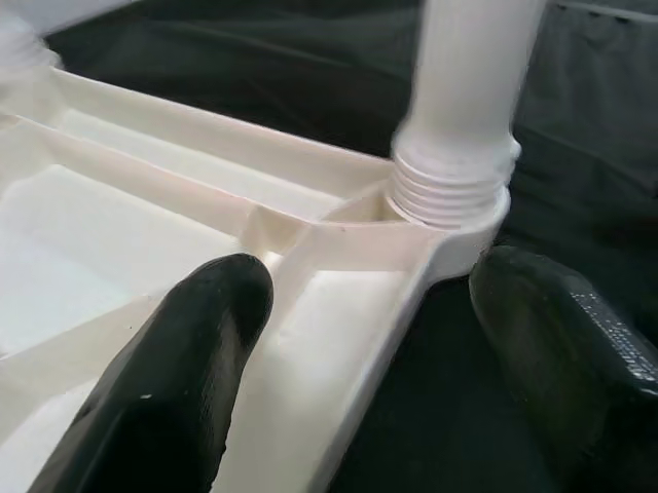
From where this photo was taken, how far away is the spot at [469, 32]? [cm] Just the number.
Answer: 13.5
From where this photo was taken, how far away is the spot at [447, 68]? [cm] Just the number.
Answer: 14.6
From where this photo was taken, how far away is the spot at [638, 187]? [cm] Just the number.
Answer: 25.4
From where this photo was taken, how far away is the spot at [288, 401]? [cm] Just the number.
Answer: 15.3
